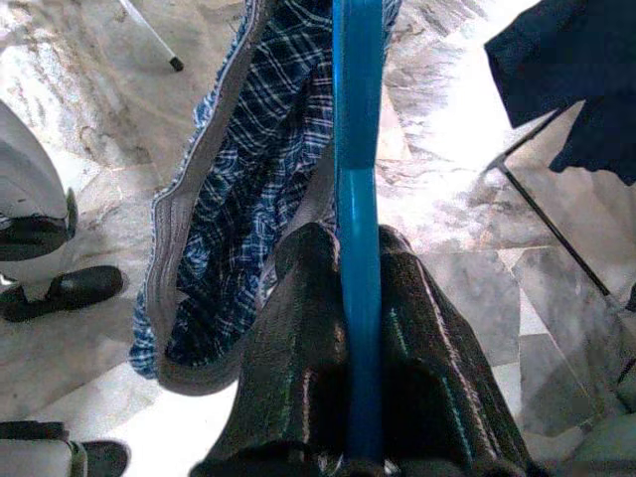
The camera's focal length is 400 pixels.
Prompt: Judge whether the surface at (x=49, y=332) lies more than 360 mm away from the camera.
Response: Yes.

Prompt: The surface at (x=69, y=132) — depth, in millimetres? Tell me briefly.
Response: That's 851 mm.

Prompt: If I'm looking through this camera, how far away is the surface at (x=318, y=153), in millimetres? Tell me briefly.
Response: Maybe 175 mm.

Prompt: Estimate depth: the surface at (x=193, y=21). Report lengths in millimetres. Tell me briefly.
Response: Around 1127 mm.

